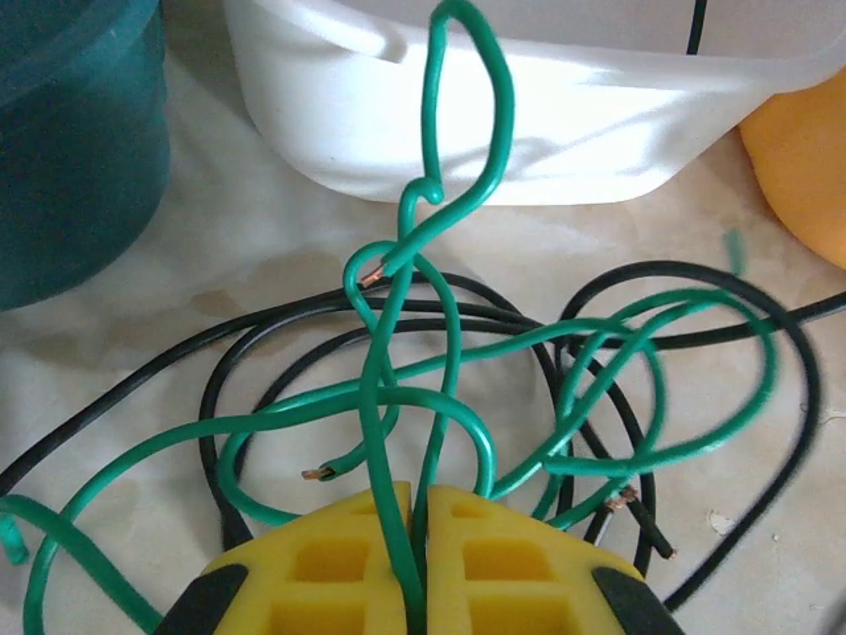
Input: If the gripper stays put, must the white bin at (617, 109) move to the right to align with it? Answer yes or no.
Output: no
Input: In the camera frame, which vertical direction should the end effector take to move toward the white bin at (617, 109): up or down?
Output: up
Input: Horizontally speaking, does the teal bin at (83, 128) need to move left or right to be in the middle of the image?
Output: right
